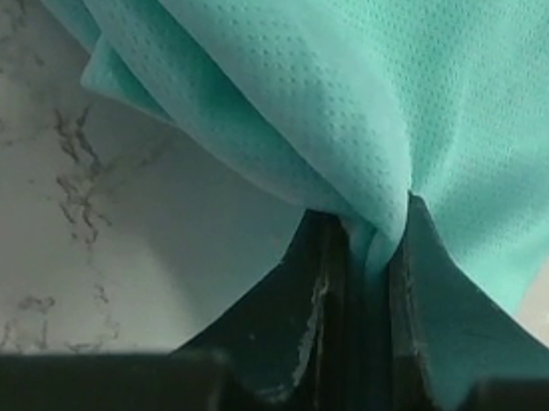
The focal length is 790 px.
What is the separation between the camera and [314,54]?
11.3 cm

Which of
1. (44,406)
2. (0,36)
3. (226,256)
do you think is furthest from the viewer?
(226,256)

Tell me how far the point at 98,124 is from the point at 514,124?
0.279 ft

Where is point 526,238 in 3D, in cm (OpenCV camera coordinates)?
(5.7, 0.8, 17.4)

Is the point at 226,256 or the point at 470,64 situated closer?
the point at 470,64

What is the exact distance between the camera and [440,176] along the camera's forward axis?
155 mm

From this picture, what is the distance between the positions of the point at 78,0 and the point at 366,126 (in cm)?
4.7

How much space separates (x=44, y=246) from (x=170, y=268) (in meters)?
0.029

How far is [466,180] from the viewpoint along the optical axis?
0.530 ft

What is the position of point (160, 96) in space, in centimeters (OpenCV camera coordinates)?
(-1.7, -1.6, 11.8)

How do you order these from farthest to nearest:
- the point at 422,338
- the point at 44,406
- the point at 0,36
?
the point at 0,36 → the point at 422,338 → the point at 44,406

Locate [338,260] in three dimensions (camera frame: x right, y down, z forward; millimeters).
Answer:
(9, 7, 109)

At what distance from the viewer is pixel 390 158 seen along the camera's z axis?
12.1 cm

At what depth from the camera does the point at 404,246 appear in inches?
4.48

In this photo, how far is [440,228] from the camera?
16.2 cm

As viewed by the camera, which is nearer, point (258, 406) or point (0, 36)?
point (258, 406)

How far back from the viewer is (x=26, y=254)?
0.135 metres

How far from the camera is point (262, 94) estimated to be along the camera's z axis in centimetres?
11.3

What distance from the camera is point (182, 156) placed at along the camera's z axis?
0.501 ft

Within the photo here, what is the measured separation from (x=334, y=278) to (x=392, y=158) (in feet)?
0.090

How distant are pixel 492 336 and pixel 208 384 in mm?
54

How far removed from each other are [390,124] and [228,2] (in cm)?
3.4
